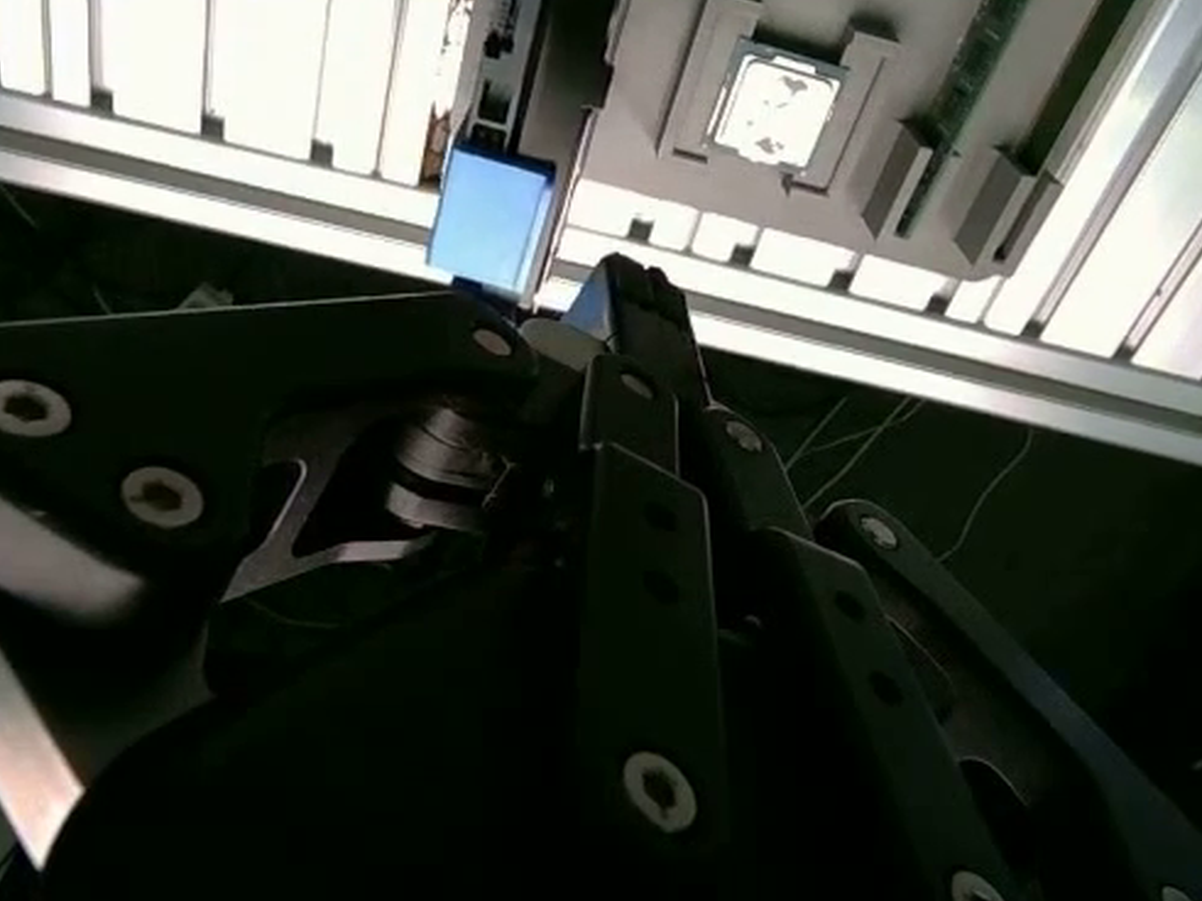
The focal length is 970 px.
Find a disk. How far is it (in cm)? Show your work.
Pixel: (493, 214)
Opposite edges: (437, 210), (544, 234)
Size in pixels = √((544 - 437)² + (234 - 210)²) = 110 px
Real size ≈ 2.1 cm
Distance from the camera = focal length × real size / size in pixels = 970 × 2.1 / 110 = 18.5 cm
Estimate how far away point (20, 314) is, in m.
1.352
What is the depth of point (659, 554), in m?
0.089
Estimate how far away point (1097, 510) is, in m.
1.499
